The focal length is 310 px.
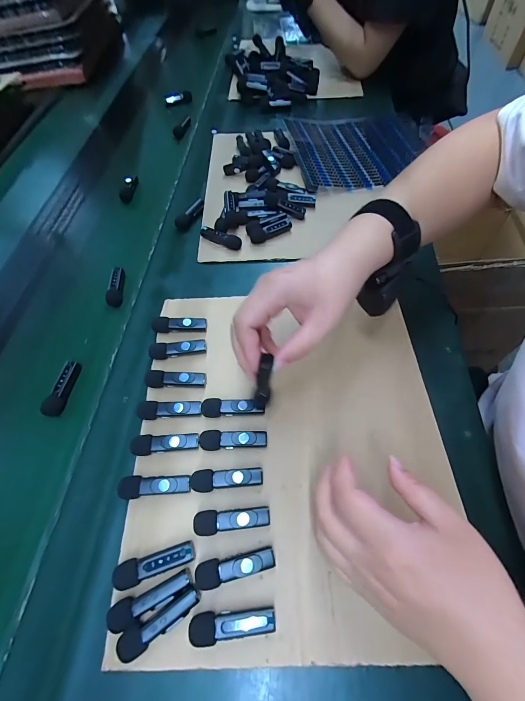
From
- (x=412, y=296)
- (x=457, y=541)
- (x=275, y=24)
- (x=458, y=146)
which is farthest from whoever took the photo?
(x=275, y=24)

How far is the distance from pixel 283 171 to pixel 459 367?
1.401 ft

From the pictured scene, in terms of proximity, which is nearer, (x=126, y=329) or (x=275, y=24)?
(x=126, y=329)

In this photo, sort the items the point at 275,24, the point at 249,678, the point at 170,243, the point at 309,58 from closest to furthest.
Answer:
the point at 249,678 < the point at 170,243 < the point at 309,58 < the point at 275,24

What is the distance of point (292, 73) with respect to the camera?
687 millimetres

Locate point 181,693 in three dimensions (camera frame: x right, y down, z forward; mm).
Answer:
(-58, 247, 224)

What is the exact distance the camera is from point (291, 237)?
469mm

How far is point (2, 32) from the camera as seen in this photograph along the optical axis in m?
0.712

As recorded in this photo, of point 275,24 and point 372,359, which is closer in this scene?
point 372,359

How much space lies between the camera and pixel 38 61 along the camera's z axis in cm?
76.6

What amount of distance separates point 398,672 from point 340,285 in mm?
287

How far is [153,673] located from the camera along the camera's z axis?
22.8 centimetres

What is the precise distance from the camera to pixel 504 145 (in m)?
0.272

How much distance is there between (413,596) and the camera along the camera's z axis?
17.5 cm

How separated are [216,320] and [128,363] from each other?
11.5 centimetres

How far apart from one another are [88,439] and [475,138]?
1.563 ft

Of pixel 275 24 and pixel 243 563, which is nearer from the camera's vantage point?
pixel 243 563

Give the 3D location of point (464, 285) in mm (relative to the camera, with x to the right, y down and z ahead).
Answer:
(370, -119, 567)

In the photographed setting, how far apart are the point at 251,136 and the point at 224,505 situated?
622 millimetres

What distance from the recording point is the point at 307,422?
1.059 feet

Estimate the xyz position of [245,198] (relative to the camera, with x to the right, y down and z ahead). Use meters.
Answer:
(-0.027, -0.237, 0.483)

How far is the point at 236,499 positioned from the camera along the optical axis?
0.284m

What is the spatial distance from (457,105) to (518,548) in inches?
44.66
